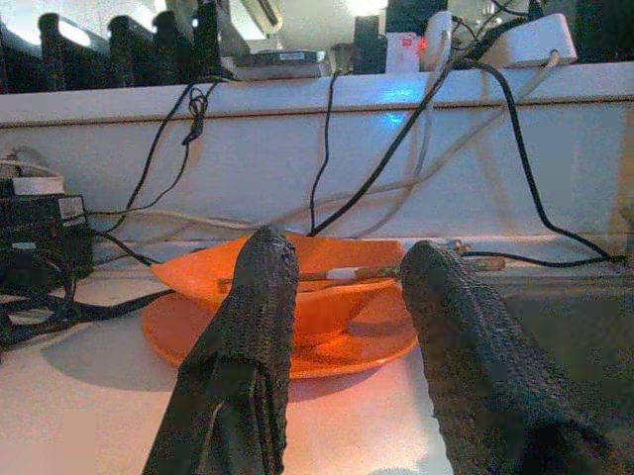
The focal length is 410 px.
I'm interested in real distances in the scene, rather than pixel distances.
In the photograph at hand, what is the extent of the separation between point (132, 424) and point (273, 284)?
19.8cm

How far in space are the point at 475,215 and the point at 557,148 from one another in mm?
121

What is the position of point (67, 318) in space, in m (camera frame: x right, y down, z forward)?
(-0.229, 0.072, 0.364)

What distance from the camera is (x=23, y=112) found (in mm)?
524

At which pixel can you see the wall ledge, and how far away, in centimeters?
(297,99), 48.7 centimeters

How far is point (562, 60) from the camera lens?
17.19 inches

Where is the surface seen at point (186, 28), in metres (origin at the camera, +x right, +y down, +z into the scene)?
(-0.189, -0.302, 0.568)

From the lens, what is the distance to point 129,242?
53.9cm

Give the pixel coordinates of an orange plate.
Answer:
(319, 362)

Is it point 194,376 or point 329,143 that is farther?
point 329,143

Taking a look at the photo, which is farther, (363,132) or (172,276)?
(363,132)

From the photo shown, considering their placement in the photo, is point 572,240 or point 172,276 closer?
point 172,276

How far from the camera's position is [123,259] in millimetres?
533

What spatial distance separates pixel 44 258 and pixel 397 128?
0.395m

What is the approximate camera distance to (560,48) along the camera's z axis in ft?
1.411

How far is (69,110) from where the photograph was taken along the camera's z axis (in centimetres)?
51.7

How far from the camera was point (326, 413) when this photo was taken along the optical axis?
0.228 m

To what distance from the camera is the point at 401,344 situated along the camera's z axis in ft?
0.911

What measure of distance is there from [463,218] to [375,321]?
23.9 cm
